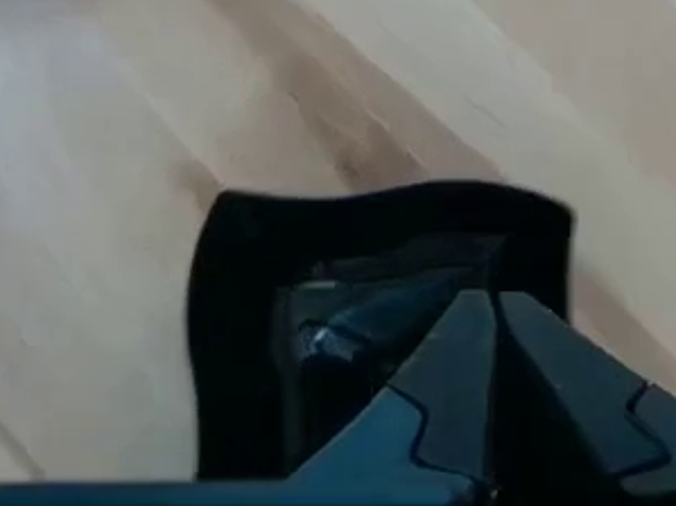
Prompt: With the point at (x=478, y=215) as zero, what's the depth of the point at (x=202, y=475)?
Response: about 3.3 cm

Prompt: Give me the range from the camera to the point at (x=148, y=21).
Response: about 22.0 cm

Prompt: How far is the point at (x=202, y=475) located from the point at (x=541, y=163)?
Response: about 11.9 cm

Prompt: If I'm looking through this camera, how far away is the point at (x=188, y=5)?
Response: about 21.9 cm

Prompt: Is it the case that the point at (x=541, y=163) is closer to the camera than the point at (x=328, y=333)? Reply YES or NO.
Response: NO

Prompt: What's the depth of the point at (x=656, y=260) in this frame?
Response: about 18.8 cm

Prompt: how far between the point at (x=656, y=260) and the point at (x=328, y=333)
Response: about 9.0 cm

